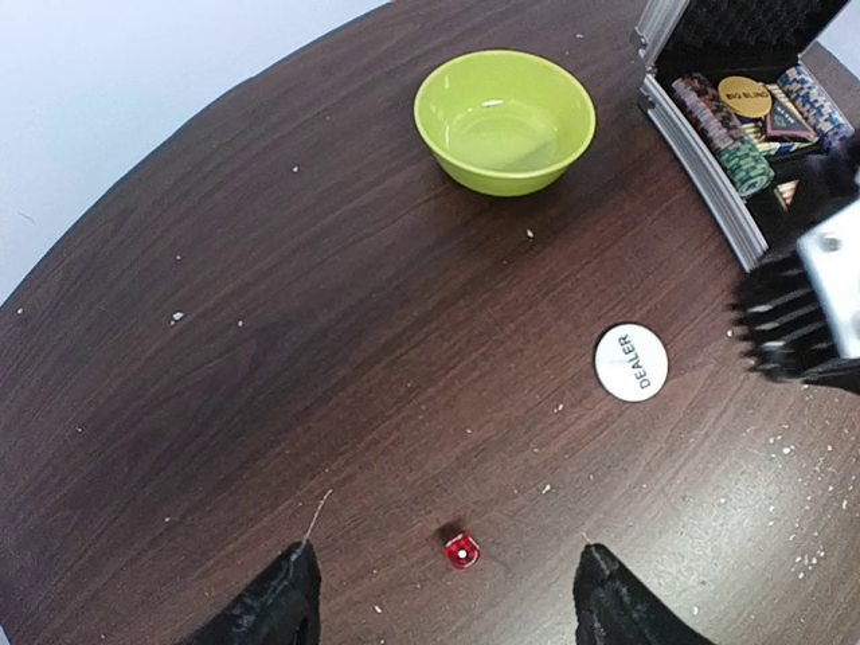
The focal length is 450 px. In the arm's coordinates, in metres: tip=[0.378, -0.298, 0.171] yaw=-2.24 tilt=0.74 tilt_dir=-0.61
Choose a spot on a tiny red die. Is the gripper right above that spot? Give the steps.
Tiny red die: at (461, 550)
Spot straight below the gripper: (462, 515)
Offset right in the picture ≈ 0.000 m
Offset up in the picture ≈ -0.019 m
Picture right, in the arm's axes = (cos(yaw), sin(yaw)) = (cos(-2.24), sin(-2.24)) = (-0.620, -0.784)
Picture up, in the arm's axes = (-sin(yaw), cos(yaw)) = (0.784, -0.620)
Move = offset right × picture right + offset up × picture up = 0.000 × (-0.620, -0.784) + (-0.019) × (0.784, -0.620) = (-0.015, 0.012) m
New position = tip + move = (0.378, -0.298) + (-0.015, 0.012) = (0.363, -0.286) m
Distance to move = √((-0.015)² + 0.012²) = 0.019 m
Lined up (within 0.02 m)? 0.019 < 0.02, so yes
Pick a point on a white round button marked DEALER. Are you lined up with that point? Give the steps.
White round button marked DEALER: at (632, 359)
Spot straight below the gripper: (462, 515)
Offset right in the picture ≈ 0.105 m
Offset up in the picture ≈ 0.090 m
Picture right, in the arm's axes = (cos(yaw), sin(yaw)) = (cos(-2.24), sin(-2.24)) = (-0.620, -0.784)
Picture up, in the arm's axes = (-sin(yaw), cos(yaw)) = (0.784, -0.620)
Move = offset right × picture right + offset up × picture up = 0.105 × (-0.620, -0.784) + 0.090 × (0.784, -0.620) = (0.005, -0.138) m
New position = tip + move = (0.378, -0.298) + (0.005, -0.138) = (0.383, -0.436) m
Distance to move = √(0.005² + (-0.138)²) = 0.138 m
Lined up (within 0.02 m)? 0.138 ≥ 0.02, so no
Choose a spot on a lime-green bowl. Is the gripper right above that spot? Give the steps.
Lime-green bowl: at (505, 120)
Spot straight below the gripper: (462, 515)
Offset right in the picture ≈ 0.036 m
Offset up in the picture ≈ 0.263 m
Picture right, in the arm's axes = (cos(yaw), sin(yaw)) = (cos(-2.24), sin(-2.24)) = (-0.620, -0.784)
Picture up, in the arm's axes = (-sin(yaw), cos(yaw)) = (0.784, -0.620)
Move = offset right × picture right + offset up × picture up = 0.036 × (-0.620, -0.784) + 0.263 × (0.784, -0.620) = (0.184, -0.191) m
New position = tip + move = (0.378, -0.298) + (0.184, -0.191) = (0.562, -0.489) m
Distance to move = √(0.184² + (-0.191)²) = 0.265 m
Lined up (within 0.02 m)? 0.265 ≥ 0.02, so no
